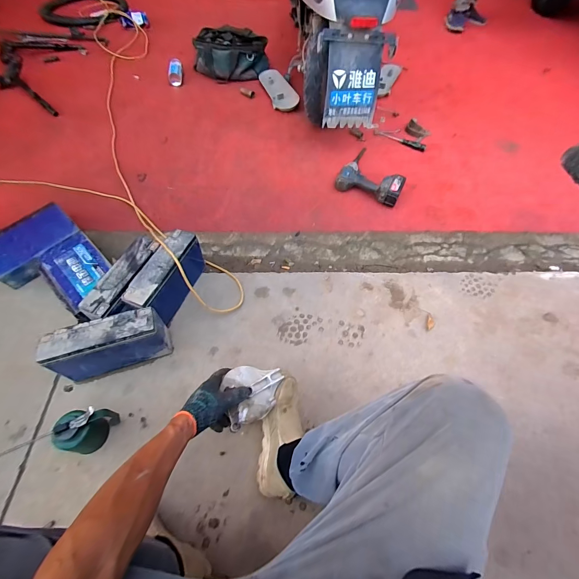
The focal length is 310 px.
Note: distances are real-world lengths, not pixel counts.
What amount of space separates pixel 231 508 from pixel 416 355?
66.1cm

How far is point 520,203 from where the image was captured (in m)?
1.280

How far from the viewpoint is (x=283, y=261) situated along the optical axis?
1.140 metres

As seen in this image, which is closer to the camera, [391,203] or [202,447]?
[202,447]

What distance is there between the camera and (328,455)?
0.591 m

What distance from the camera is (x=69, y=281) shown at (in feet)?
3.343

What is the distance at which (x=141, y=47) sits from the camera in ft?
5.717

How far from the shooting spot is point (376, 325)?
1006 mm

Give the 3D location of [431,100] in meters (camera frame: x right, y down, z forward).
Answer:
(0.752, -1.004, 1.632)

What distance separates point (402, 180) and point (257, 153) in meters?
0.615

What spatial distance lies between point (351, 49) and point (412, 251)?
740mm

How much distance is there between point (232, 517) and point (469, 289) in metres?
1.007

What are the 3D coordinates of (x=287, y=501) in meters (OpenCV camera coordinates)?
(-0.004, 0.517, 0.765)

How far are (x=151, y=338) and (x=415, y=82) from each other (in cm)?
192.6

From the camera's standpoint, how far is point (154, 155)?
126.0 centimetres

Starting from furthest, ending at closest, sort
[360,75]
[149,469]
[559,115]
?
[559,115] → [360,75] → [149,469]

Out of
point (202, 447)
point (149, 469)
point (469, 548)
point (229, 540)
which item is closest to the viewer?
point (469, 548)

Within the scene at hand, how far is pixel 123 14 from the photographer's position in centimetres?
191.2

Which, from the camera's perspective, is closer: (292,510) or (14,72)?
(292,510)

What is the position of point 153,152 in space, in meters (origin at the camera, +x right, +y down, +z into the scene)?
(-0.564, -0.567, 1.272)

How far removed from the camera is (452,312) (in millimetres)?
1039

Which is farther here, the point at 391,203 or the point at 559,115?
the point at 559,115

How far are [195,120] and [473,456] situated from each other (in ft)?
5.258
